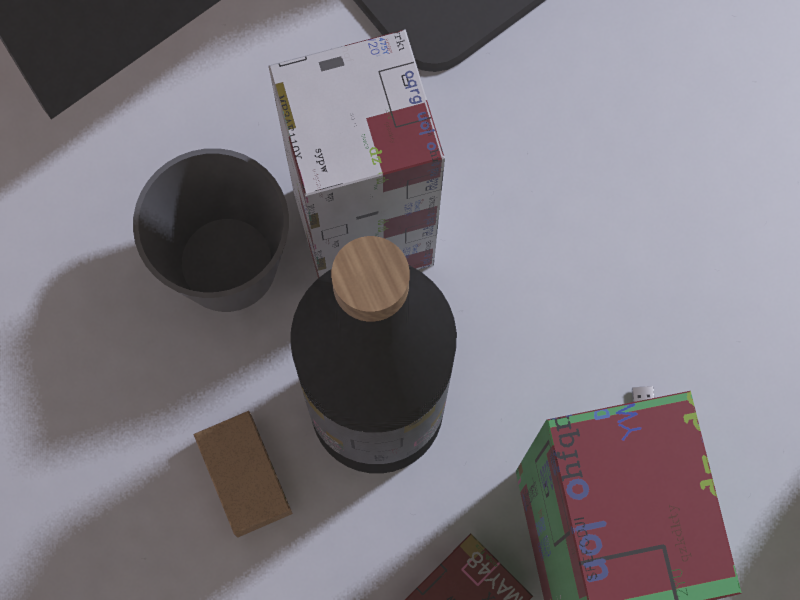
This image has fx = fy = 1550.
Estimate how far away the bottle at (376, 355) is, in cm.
70.4
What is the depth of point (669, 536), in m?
0.692
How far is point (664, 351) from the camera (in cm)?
89.7
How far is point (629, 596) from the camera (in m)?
0.686
